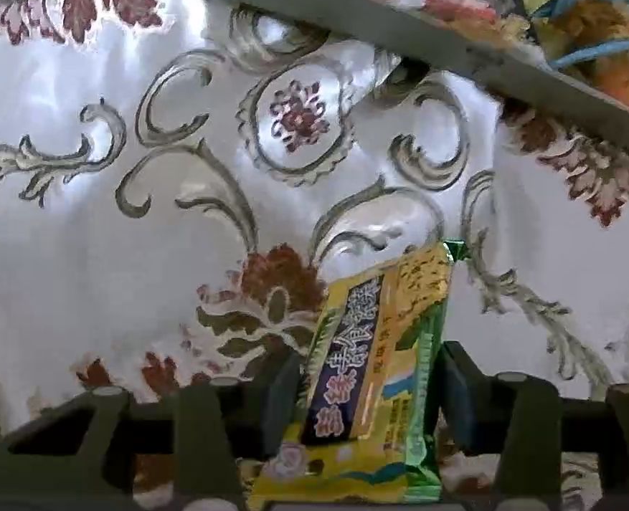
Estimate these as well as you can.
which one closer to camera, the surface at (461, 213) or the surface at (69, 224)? The surface at (69, 224).
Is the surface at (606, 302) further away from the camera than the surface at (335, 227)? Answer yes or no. Yes.
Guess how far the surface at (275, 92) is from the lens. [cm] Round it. 26 cm.
